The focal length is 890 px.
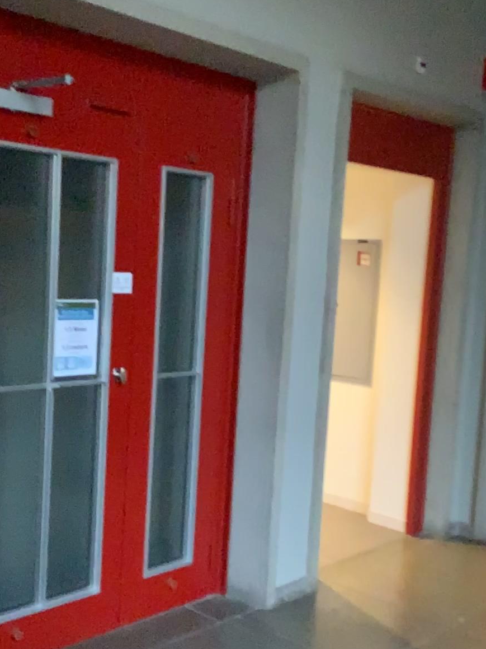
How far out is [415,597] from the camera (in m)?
4.36

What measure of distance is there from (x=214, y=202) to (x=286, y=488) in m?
1.36

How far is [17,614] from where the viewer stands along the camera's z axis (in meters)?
3.31

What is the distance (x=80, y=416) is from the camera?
3.44 m

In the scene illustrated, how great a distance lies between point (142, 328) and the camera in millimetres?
3628

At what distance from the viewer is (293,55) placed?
3.83 meters

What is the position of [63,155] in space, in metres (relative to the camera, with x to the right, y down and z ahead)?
(-0.66, -0.61, 3.26)

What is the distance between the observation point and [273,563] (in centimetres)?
414

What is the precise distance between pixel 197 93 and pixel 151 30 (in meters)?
0.56

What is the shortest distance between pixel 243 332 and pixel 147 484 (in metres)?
0.80

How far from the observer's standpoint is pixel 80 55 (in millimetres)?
3291

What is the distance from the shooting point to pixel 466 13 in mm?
4858

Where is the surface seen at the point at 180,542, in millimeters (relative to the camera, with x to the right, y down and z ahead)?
(-281, 985, 3989)

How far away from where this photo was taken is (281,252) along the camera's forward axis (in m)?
4.02

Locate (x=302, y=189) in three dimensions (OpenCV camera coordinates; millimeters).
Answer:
(263, -594, 3955)
